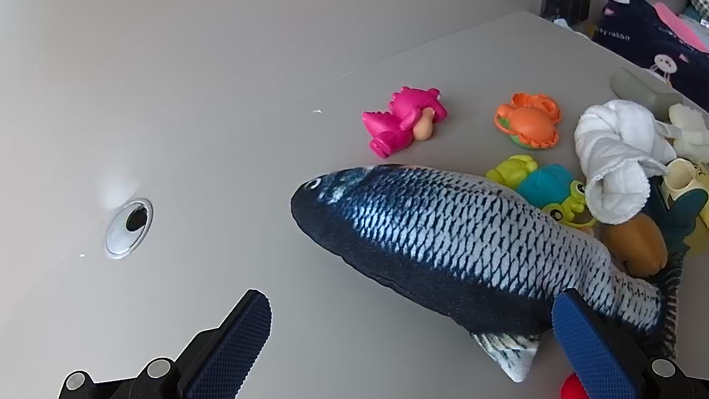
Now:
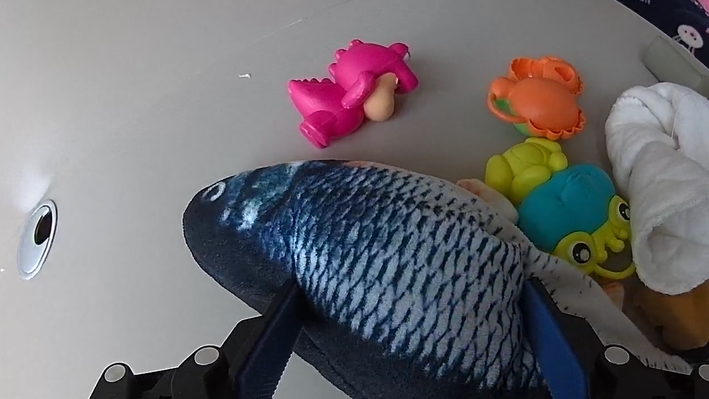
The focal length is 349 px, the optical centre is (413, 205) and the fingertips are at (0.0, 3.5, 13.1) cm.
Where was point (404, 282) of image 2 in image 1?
[439, 226]
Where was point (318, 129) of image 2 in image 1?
[385, 143]
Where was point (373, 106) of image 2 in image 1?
[419, 130]
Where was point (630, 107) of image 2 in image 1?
[589, 119]
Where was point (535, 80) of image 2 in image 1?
[528, 109]
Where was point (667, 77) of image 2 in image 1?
[624, 97]
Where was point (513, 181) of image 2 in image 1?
[505, 180]
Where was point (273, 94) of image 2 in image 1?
[344, 123]
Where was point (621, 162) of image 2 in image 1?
[583, 155]
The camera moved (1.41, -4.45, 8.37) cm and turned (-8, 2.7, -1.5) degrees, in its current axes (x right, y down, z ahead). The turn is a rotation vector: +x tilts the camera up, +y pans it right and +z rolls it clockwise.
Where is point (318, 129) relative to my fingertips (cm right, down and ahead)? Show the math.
In image 1: (385, 143)
Lens distortion: too large to triangulate
Depth ≈ 15.5 cm
Right of the camera ≈ -4.4 cm
Down from the camera ≈ -3.5 cm
Offset = (right, down, depth) - fingertips = (-4.4, -3.5, 15.5) - (0.0, 3.5, 13.1) = (-4.4, -7.0, 2.4) cm
Is that point where the fingertips would close? no
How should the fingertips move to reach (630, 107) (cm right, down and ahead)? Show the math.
In image 1: (589, 119)
Lens distortion: too large to triangulate
Depth ≈ 15.2 cm
Right of the camera ≈ 11.4 cm
Down from the camera ≈ -5.1 cm
Offset = (right, down, depth) - fingertips = (11.4, -5.1, 15.2) - (0.0, 3.5, 13.1) = (11.4, -8.6, 2.1) cm
Is that point where the fingertips would close? no
